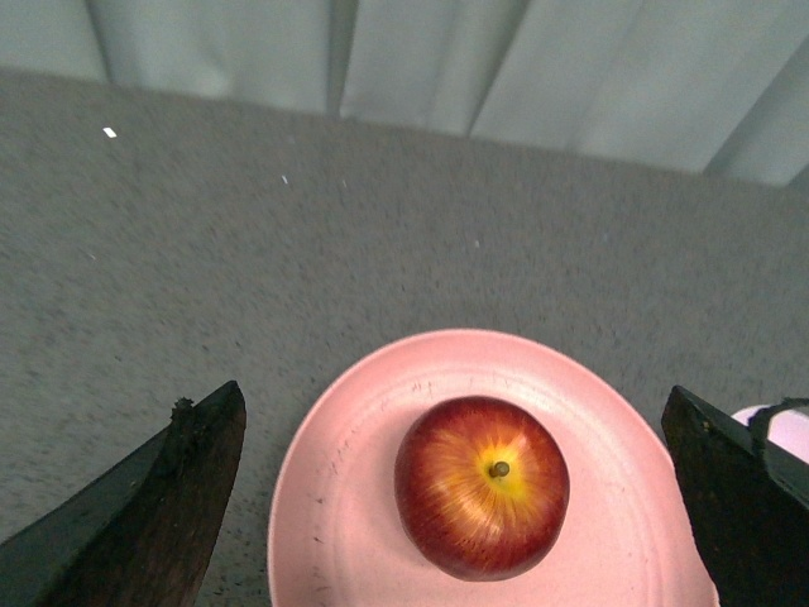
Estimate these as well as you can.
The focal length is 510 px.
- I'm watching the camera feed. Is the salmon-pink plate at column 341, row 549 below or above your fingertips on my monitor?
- In the picture, the salmon-pink plate at column 341, row 549 is below the fingertips.
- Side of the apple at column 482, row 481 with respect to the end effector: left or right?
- Should be right.
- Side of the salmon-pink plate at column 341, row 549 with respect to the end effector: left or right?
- Should be left.
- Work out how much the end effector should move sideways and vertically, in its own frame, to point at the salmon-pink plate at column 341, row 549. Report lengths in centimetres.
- Move the gripper 4 cm left and 16 cm down.
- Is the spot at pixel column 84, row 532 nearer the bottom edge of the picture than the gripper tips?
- Yes.
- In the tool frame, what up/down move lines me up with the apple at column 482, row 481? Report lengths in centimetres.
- The gripper's vertical error to the apple at column 482, row 481, expressed in its own frame, is 10 cm down.
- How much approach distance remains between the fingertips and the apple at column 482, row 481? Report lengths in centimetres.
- That'd be 7 cm.
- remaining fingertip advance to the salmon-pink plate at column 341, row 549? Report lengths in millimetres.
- 75 mm in the pointing direction.
